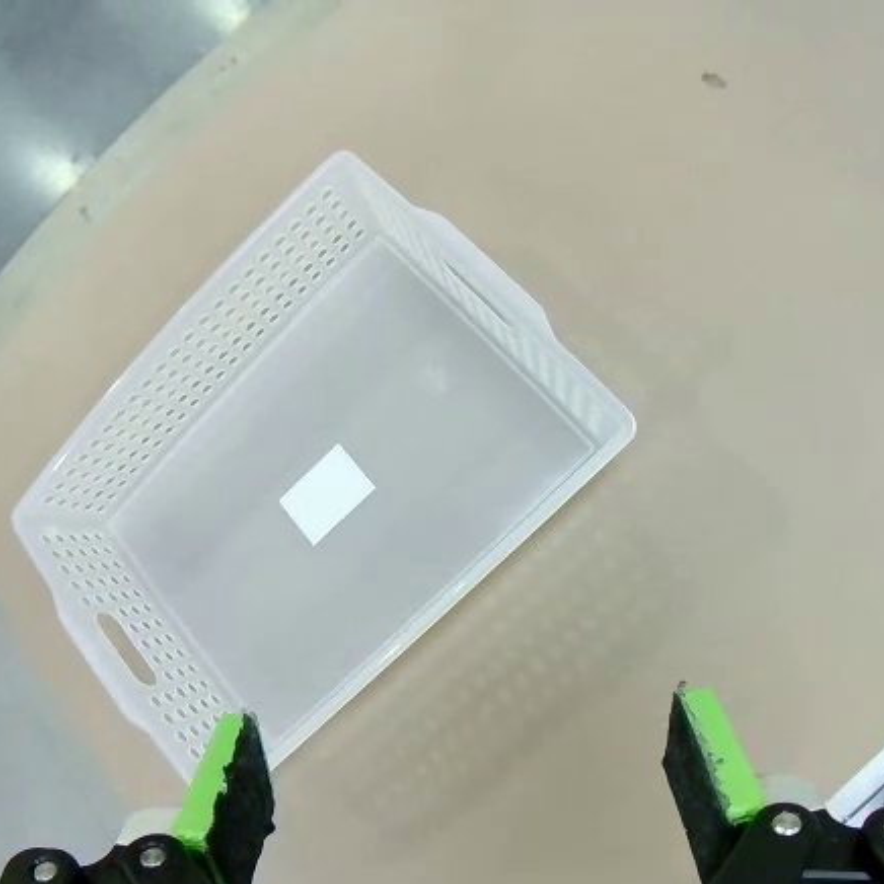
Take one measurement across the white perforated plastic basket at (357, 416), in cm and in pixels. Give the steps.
True size ≈ 21.2 cm
Opposite edges: (160, 331), (437, 620)
Apparent size = √((437 − 160)² + (620 − 331)²) = 400 px
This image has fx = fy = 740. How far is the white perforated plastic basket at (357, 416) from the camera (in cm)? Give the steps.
Depth = focal length × true size ÷ apparent size = 740 × 21.2 ÷ 400 = 39.2 cm
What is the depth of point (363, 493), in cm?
41.5
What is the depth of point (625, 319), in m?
0.39
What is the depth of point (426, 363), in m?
0.41
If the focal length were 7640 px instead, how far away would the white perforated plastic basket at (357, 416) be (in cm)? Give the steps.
Depth = focal length × true size ÷ apparent size = 7640 × 21.2 ÷ 400 = 404.9 cm
